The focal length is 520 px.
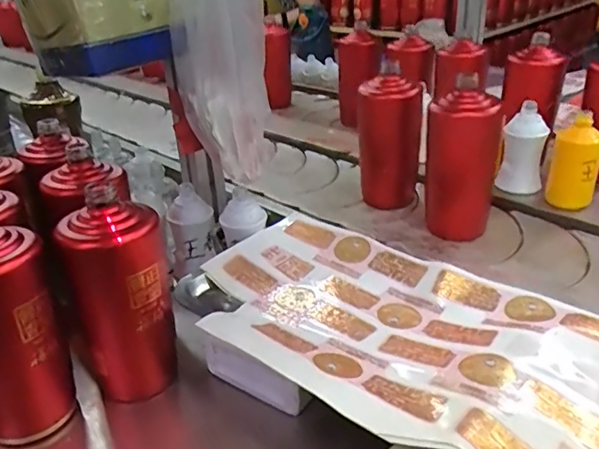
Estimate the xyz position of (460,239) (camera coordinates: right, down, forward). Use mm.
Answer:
(199, 19, 657)

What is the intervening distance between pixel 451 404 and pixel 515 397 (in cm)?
4.9

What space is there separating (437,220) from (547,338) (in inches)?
9.02

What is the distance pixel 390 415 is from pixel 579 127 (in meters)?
0.462

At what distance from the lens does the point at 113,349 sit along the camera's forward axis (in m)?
0.450

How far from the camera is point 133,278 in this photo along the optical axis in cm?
41.4

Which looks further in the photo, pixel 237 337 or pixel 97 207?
pixel 237 337

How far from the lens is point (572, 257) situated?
611 mm

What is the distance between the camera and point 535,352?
1.407 ft

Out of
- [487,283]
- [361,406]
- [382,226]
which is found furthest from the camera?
[382,226]

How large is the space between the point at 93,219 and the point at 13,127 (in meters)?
0.520

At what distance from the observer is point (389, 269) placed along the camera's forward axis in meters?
0.550

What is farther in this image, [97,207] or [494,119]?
[494,119]

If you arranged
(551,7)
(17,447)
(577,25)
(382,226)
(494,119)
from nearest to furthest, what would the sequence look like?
(17,447), (494,119), (382,226), (551,7), (577,25)

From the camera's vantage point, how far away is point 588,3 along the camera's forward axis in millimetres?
2038

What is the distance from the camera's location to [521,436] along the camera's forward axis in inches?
14.24

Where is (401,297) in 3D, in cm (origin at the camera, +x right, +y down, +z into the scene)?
(10.1, 7.2, 52.2)

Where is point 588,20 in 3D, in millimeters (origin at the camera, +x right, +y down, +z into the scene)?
(1129, -799, 2088)

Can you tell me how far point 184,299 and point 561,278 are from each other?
0.411 meters

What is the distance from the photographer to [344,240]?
600mm

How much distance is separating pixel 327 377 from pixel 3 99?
28.74 inches

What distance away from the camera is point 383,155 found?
2.324 feet

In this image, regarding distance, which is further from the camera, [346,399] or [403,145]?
[403,145]
